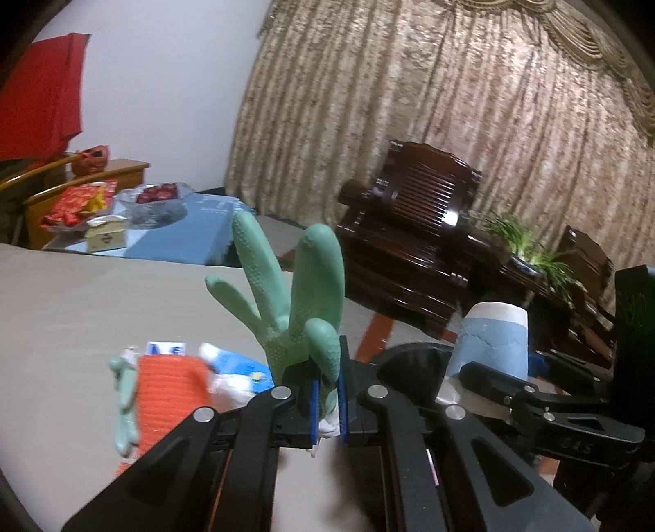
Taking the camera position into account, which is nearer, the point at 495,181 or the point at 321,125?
the point at 495,181

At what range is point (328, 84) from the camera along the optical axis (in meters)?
1.68

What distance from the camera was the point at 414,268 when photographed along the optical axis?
122.2 centimetres

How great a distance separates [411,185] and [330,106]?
3.248 feet

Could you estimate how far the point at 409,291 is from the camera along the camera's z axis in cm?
125.9

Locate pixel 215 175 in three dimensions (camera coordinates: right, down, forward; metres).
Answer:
(-1.115, -1.035, 2.189)

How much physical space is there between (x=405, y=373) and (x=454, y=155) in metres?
1.75

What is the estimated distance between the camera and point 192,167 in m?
1.86

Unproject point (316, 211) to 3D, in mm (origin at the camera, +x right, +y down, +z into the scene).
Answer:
(-100, -602, 2195)

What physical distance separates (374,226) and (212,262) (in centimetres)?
121.5

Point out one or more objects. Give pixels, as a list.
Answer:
- green rubber glove [295, 303]

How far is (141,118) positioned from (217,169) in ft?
3.50

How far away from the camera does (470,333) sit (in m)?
0.15

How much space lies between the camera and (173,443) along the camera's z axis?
0.159 ft

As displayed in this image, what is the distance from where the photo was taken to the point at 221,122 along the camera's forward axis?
188.8 centimetres

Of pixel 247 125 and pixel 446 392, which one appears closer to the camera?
pixel 446 392

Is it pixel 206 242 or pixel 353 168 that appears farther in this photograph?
pixel 353 168

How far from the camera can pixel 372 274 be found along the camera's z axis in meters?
1.31
